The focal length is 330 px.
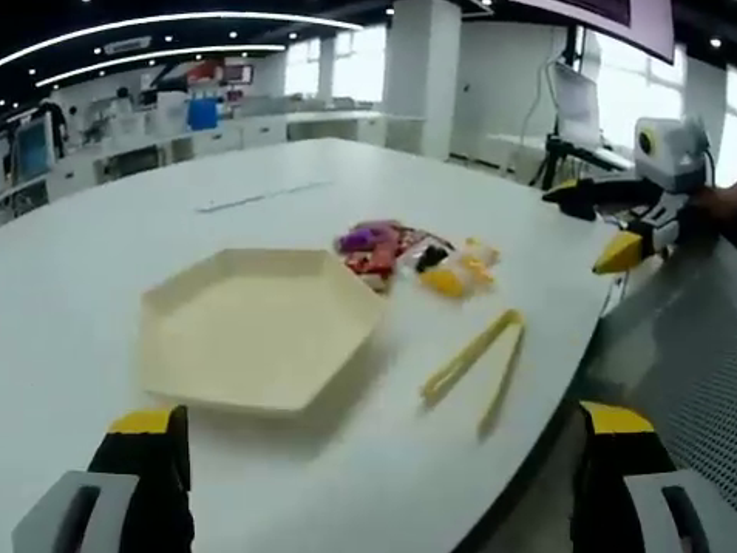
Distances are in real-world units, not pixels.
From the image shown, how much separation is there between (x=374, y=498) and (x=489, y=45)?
5517 mm

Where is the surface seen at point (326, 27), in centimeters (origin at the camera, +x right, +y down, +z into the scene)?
(-84.2, -471.4, 485.1)

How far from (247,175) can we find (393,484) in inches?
29.95

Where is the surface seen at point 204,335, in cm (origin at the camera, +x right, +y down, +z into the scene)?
(-14.0, 5.1, 25.1)

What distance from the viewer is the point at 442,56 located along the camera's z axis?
12.231 feet

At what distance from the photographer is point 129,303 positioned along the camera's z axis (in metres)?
0.287

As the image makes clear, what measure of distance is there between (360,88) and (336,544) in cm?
596.1

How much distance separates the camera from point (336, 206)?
21.89 inches

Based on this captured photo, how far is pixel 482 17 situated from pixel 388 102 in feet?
7.170

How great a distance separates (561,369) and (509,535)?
15.4cm

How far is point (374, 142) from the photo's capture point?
316.5 cm

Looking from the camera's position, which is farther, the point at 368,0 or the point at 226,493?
the point at 368,0

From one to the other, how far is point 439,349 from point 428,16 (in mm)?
4766

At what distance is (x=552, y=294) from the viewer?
33.8cm

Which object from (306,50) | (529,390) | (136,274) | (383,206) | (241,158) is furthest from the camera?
(306,50)

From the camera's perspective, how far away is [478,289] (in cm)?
34.3

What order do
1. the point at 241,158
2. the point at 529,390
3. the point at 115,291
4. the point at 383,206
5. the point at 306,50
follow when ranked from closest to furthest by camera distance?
the point at 529,390, the point at 115,291, the point at 383,206, the point at 241,158, the point at 306,50

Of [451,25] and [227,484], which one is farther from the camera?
[451,25]

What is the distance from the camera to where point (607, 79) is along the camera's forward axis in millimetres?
2828

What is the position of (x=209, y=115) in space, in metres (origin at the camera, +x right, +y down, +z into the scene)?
(-1.244, -1.236, 2.095)

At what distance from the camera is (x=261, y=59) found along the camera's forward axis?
18.033ft

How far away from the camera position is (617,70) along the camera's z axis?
2671mm

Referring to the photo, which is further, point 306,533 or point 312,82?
point 312,82
